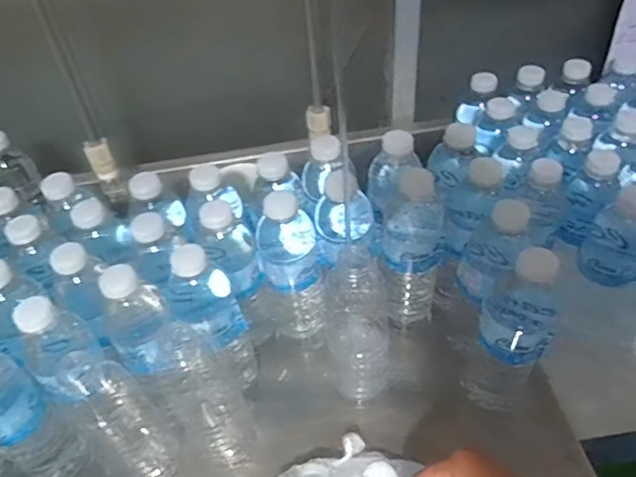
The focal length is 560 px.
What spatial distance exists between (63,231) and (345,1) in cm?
42.2

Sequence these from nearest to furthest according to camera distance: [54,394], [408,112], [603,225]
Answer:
[54,394] → [603,225] → [408,112]

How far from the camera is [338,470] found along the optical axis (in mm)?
527

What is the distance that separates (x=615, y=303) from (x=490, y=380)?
200 millimetres

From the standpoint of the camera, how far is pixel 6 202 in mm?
563

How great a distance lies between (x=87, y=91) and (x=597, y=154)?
23.48 inches

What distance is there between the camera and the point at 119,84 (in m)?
0.754

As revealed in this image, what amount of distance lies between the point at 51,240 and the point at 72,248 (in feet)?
0.253

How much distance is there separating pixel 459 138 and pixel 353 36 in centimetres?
21.4

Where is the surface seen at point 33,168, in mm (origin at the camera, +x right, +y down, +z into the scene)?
(-333, -81, 654)

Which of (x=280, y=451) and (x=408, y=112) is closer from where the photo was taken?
(x=280, y=451)

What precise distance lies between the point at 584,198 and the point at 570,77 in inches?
6.48

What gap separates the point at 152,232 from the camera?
20.70 inches

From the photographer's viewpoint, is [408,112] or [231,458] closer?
[231,458]

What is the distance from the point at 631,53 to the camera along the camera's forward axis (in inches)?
28.63

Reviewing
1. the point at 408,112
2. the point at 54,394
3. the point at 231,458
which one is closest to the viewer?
the point at 54,394

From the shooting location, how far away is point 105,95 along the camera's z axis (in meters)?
0.738

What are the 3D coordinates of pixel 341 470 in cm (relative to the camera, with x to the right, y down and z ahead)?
(2.3, 22.0, 52.6)

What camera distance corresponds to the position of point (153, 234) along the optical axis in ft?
1.727

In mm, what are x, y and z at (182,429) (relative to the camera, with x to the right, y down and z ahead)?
(-139, 196, 570)

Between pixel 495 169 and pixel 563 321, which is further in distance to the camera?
pixel 563 321

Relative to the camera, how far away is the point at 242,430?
58.9 cm

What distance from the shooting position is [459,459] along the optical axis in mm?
432
